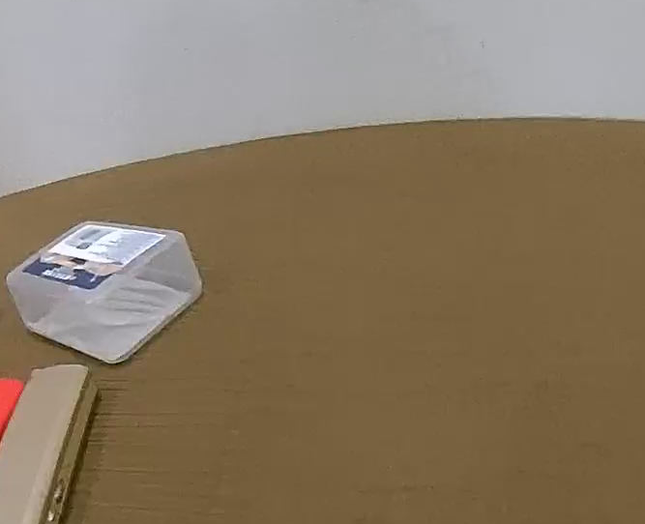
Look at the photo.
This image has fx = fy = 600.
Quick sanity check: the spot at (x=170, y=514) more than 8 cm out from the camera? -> Yes.
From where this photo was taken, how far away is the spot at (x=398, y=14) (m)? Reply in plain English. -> The range from the camera to the spot at (x=398, y=14) is 0.427 m.
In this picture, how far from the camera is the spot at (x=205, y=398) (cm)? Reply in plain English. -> From where the picture was taken, the spot at (x=205, y=398) is about 19.2 cm away.
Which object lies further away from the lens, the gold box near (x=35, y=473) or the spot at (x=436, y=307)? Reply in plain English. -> Of the pair the gold box near (x=35, y=473) and the spot at (x=436, y=307), the one farther out is the spot at (x=436, y=307).
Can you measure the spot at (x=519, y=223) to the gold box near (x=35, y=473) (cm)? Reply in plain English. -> The distance of the spot at (x=519, y=223) from the gold box near (x=35, y=473) is about 21.7 cm.
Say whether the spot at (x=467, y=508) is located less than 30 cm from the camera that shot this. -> Yes.
